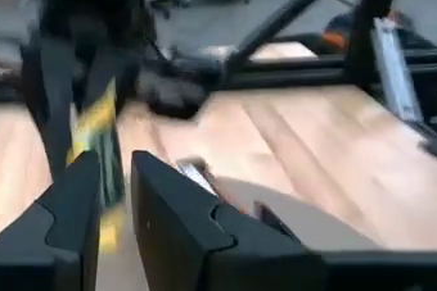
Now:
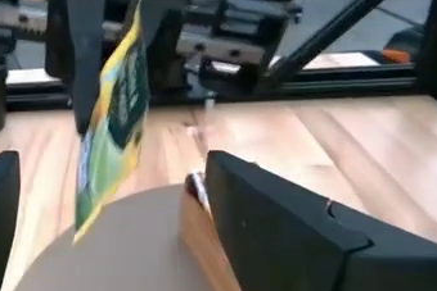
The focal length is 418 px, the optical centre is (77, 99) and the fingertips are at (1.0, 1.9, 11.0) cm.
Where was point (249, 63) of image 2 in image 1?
[191, 98]
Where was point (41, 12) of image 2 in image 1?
[14, 55]
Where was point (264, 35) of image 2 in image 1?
[203, 77]
